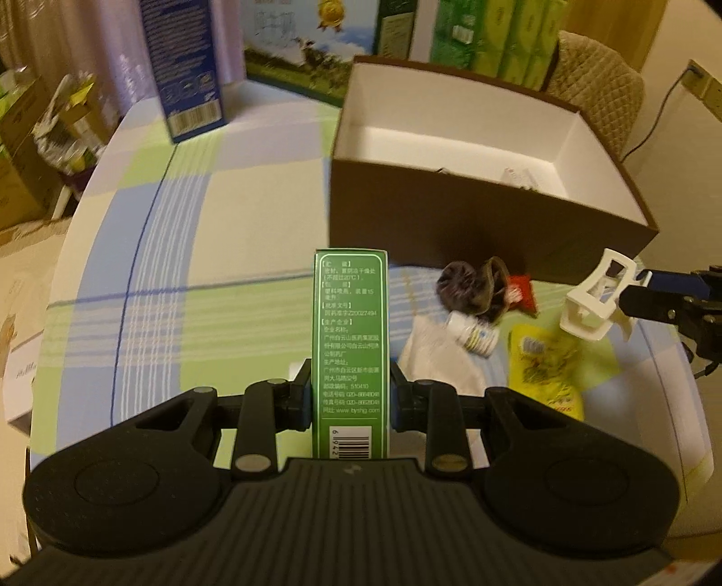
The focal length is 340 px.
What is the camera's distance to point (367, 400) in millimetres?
127

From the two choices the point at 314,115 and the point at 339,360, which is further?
the point at 314,115

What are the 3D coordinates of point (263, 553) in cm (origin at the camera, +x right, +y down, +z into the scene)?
(-1.4, 3.9, 3.8)

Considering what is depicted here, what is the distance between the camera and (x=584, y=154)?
36.3 centimetres

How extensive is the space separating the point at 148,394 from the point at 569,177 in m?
0.585

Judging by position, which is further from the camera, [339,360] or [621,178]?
[621,178]

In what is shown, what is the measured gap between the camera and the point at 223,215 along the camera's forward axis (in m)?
0.361

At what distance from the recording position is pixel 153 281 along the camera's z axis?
12.50 inches

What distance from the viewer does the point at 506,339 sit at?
11.91 inches

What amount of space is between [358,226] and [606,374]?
1.024 ft

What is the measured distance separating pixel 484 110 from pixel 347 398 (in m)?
0.433

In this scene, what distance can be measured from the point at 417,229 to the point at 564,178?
1.032 feet

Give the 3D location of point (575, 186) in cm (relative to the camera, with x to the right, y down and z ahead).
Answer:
(31.3, -15.2, 39.3)

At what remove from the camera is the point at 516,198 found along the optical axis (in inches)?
9.38

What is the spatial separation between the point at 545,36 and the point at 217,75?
0.541 meters

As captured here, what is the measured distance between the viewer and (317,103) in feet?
1.582

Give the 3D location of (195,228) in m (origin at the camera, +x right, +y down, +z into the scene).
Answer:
(-0.183, -0.074, 0.354)

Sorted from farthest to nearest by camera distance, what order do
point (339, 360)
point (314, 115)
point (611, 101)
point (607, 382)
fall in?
point (611, 101) > point (314, 115) > point (607, 382) > point (339, 360)

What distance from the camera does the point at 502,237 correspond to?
0.923 feet

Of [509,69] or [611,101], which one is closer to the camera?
[509,69]

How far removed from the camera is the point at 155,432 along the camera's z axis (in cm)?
6.4

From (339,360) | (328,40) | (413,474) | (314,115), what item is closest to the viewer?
(413,474)

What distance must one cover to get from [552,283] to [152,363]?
42.5 centimetres
